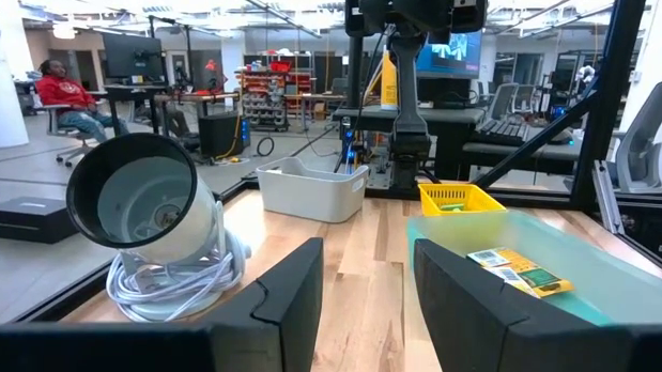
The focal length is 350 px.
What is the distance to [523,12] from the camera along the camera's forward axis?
3352 millimetres

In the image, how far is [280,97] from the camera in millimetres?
4027

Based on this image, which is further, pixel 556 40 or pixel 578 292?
pixel 556 40

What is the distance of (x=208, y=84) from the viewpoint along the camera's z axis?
3960 mm

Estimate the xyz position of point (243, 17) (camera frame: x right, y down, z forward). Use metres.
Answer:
(-1.002, -1.927, 3.994)

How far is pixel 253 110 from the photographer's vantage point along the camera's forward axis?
13.330ft

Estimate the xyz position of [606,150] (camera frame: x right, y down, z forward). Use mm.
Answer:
(525, -68, 643)

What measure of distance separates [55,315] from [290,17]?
414.4 cm

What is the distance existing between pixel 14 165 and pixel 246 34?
8.460 feet

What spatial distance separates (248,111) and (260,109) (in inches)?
5.59

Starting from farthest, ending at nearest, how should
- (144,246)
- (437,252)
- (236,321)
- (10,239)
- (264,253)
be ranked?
(10,239) → (264,253) → (144,246) → (437,252) → (236,321)

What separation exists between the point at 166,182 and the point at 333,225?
0.27 meters

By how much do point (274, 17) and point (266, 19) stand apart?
8.9 centimetres

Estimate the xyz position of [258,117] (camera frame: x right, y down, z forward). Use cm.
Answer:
(-84.9, -80.6, 408.6)

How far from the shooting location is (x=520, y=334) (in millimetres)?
54

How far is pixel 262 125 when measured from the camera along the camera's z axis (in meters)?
4.12

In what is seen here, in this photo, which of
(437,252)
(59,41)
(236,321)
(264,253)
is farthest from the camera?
(59,41)

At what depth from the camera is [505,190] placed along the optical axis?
2.427ft

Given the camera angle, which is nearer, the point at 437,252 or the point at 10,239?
the point at 437,252

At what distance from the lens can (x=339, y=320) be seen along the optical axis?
35.9cm

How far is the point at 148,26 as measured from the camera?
3961mm

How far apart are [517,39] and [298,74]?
2.31 meters
